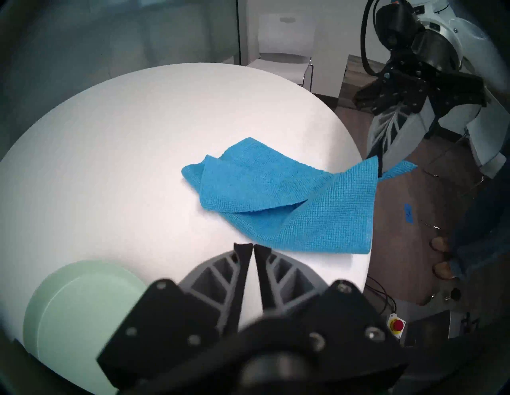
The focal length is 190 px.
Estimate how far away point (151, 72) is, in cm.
56.0
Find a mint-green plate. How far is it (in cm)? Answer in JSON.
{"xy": [80, 303], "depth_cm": 15.0}
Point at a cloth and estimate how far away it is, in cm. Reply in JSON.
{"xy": [331, 203], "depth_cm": 16.3}
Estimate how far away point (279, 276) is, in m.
0.09
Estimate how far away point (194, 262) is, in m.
0.18
